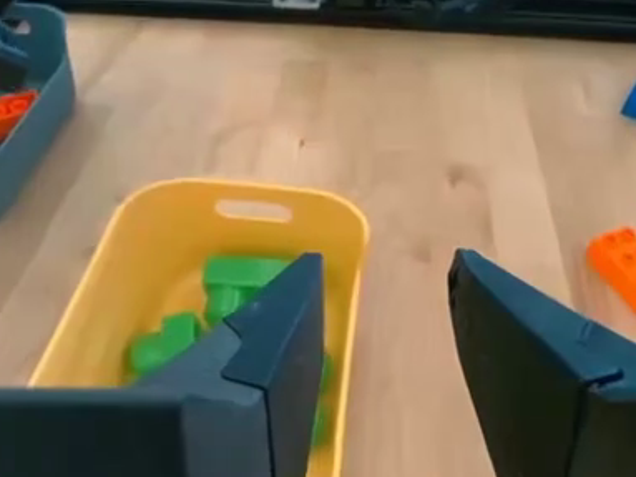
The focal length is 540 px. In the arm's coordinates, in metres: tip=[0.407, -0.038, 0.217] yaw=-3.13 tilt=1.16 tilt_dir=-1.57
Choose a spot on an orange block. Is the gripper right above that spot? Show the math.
Orange block: at (635, 270)
Spot straight below the gripper: below the picture
Error right in the picture ≈ 0.194 m
Error up in the picture ≈ 0.159 m
Picture right, in the arm's axes = (cos(yaw), sin(yaw)) = (cos(-3.13), sin(-3.13)) = (-1.000, -0.012)
Picture up, in the arm's axes = (-sin(yaw), cos(yaw)) = (0.012, -1.000)
Move = error right · picture right + error up · picture up = 0.194 · (-1.000, -0.012) + 0.159 · (0.012, -1.000) = (-0.192, -0.161) m
Target = tip + move = (0.407, -0.038) + (-0.192, -0.161) = (0.215, -0.199) m
Length of the move = √((-0.192)² + (-0.161)²) = 0.251 m
Lined up (within 0.02 m)? 0.251 ≥ 0.02, so no
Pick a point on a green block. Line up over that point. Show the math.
Green block: at (161, 344)
Spot straight below the gripper: below the picture
Error right in the picture ≈ -0.105 m
Error up in the picture ≈ 0.094 m
Picture right, in the arm's axes = (cos(yaw), sin(yaw)) = (cos(-3.13), sin(-3.13)) = (-1.000, -0.012)
Picture up, in the arm's axes = (-sin(yaw), cos(yaw)) = (0.012, -1.000)
Move = error right · picture right + error up · picture up = -0.105 · (-1.000, -0.012) + 0.094 · (0.012, -1.000) = (0.106, -0.093) m
Target = tip + move = (0.407, -0.038) + (0.106, -0.093) = (0.513, -0.131) m
Length of the move = √(0.106² + (-0.093)²) = 0.141 m
Lined up before moving (within 0.02 m)? 0.141 ≥ 0.02, so no
